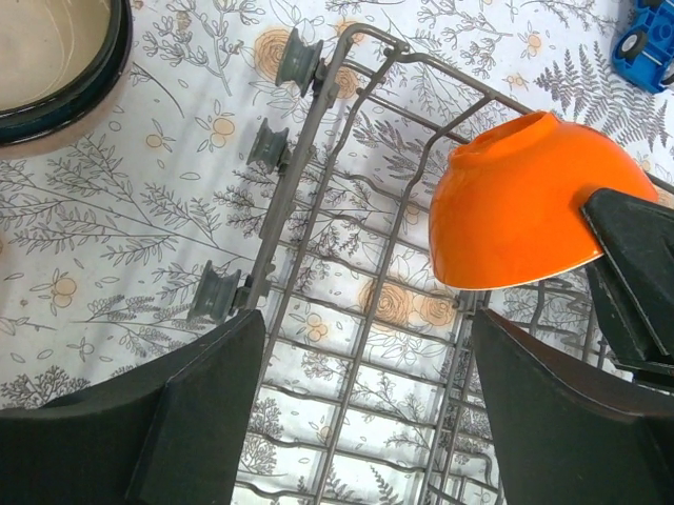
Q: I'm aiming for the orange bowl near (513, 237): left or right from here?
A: right
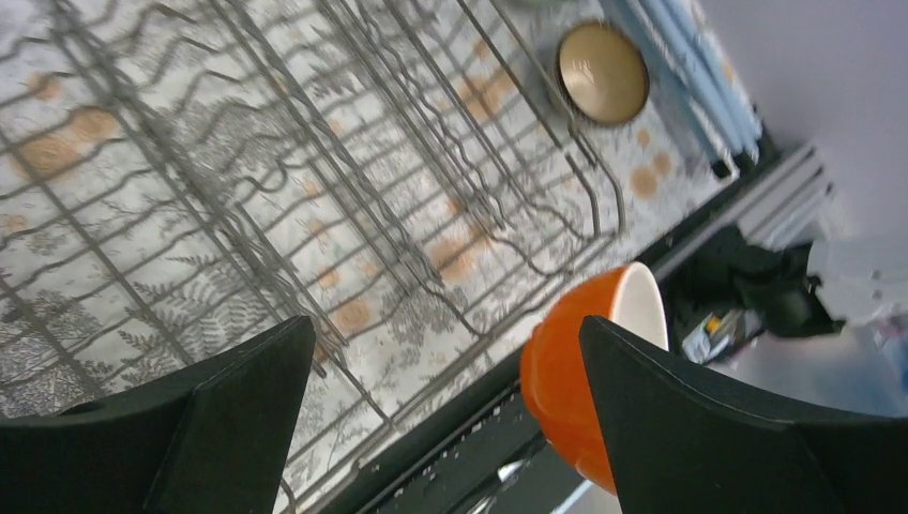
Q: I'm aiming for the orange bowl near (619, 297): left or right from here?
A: right
